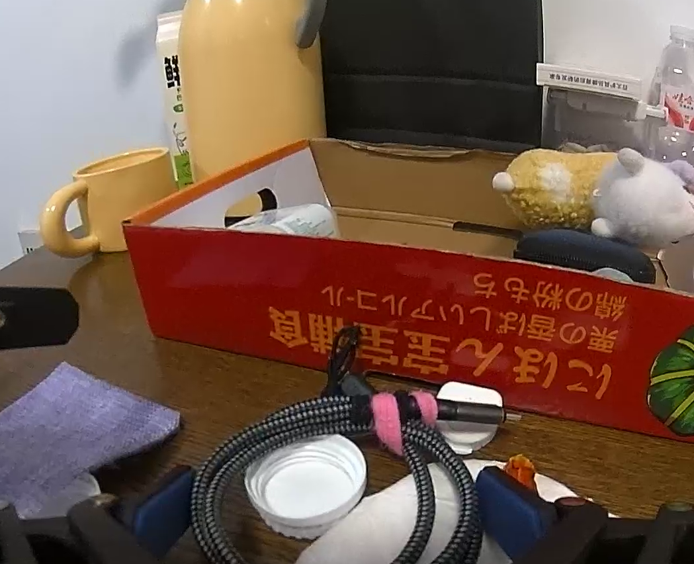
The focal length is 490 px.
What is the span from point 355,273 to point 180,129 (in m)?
0.45

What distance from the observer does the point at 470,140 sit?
0.49 metres

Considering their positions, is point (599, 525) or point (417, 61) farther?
point (417, 61)

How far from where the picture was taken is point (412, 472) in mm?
152

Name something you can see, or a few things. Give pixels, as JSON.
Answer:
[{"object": "coiled cable", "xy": [338, 495]}]

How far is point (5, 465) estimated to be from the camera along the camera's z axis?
0.17m

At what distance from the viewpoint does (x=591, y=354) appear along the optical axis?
17.5cm

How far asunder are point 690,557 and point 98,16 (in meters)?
1.03

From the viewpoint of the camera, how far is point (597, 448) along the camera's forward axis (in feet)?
0.58

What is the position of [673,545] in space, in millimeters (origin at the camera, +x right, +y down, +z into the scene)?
(61, 45, 65)

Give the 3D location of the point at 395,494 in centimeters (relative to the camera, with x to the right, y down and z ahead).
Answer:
(1.6, 6.9, 14.9)

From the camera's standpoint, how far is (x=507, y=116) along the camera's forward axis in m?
0.47

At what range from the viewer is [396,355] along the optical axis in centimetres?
21.3

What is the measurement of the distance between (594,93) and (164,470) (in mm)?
435

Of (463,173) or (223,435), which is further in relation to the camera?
(463,173)

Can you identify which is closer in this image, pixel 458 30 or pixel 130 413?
pixel 130 413

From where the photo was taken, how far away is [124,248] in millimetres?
414

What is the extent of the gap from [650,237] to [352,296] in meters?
0.15
